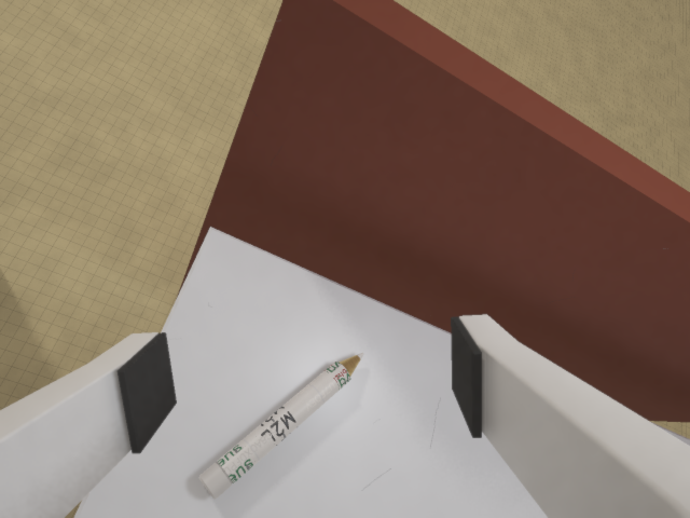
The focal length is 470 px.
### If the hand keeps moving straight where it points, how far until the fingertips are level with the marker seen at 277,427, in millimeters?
Roughly 118 millimeters.

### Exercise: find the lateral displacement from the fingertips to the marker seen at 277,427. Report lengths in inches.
Around 1.3 inches to the left.

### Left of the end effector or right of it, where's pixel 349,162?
Right for pixel 349,162.

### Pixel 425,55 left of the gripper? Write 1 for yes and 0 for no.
0

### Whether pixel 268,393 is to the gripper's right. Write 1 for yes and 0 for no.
0

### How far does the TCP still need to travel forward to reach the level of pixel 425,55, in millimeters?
Close to 89 millimeters.

